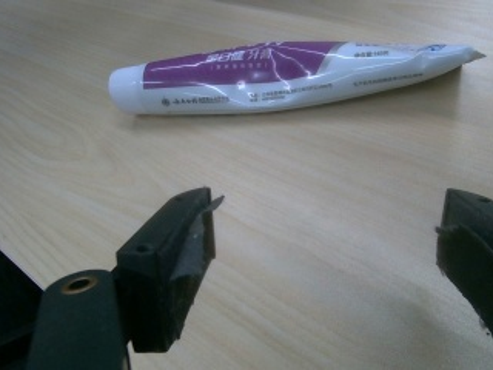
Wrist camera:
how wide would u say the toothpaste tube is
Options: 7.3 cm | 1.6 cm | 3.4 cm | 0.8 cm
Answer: 3.4 cm
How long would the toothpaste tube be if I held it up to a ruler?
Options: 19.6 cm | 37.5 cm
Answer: 19.6 cm
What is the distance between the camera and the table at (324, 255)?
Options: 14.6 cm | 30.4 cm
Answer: 14.6 cm
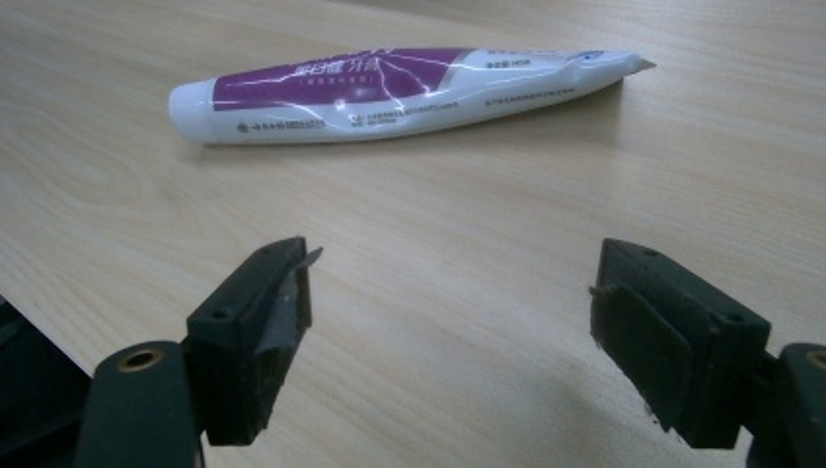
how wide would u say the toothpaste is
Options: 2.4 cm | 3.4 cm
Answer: 3.4 cm
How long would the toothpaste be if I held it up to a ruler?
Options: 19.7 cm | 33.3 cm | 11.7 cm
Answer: 19.7 cm
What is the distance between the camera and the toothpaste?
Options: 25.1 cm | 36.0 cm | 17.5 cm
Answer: 17.5 cm
